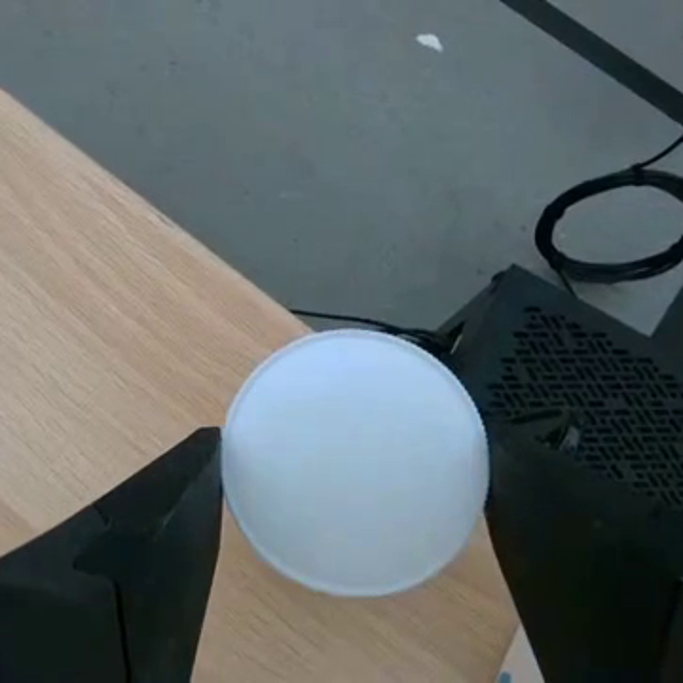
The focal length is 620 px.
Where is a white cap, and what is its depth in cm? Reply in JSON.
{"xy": [355, 446], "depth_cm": 10.4}
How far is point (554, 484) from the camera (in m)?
0.08
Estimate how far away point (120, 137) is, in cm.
124.8
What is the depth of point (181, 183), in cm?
123.4
